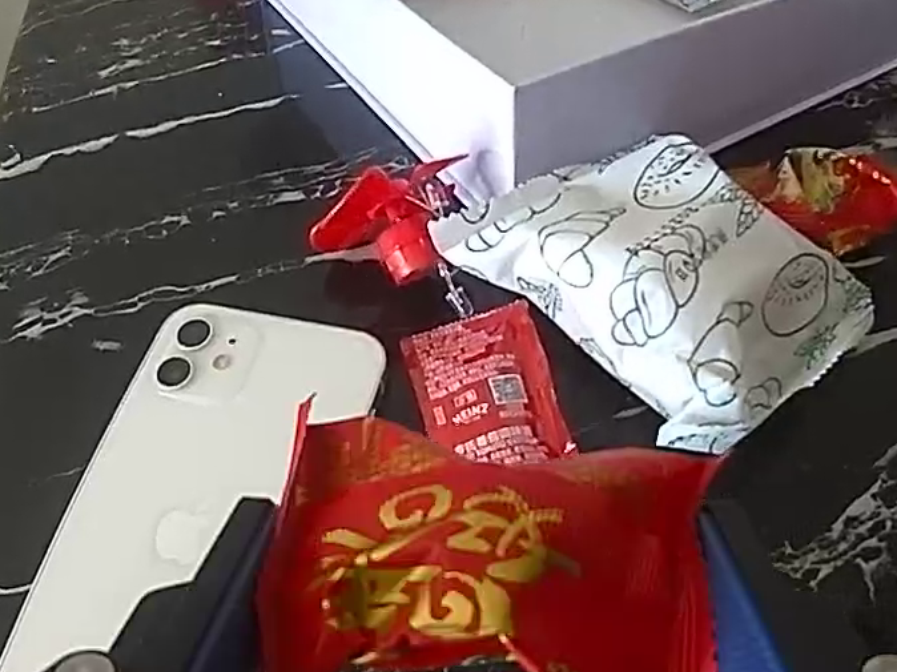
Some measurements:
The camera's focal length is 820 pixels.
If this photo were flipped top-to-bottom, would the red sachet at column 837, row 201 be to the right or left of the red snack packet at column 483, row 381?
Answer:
Right
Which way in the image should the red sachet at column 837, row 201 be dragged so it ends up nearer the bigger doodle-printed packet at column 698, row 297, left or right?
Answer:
Left
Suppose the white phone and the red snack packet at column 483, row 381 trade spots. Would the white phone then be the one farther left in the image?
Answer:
No
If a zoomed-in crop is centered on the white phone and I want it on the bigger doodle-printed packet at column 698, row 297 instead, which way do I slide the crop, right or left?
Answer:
Right
